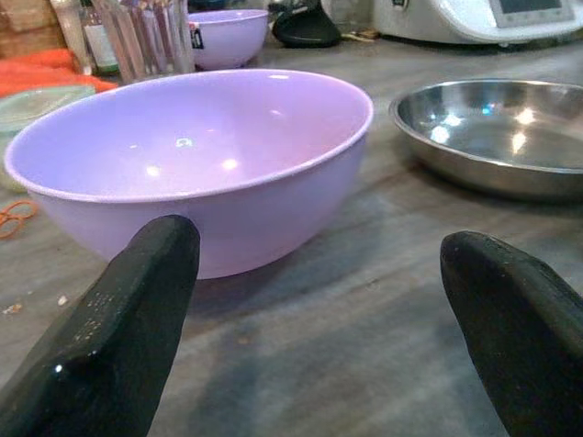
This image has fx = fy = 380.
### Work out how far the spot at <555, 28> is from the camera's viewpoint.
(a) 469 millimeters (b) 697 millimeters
a

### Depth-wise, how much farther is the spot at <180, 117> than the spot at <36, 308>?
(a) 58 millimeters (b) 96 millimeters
a

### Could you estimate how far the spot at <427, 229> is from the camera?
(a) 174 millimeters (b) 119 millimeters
a

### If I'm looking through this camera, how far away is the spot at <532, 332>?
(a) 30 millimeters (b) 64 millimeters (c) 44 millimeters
b

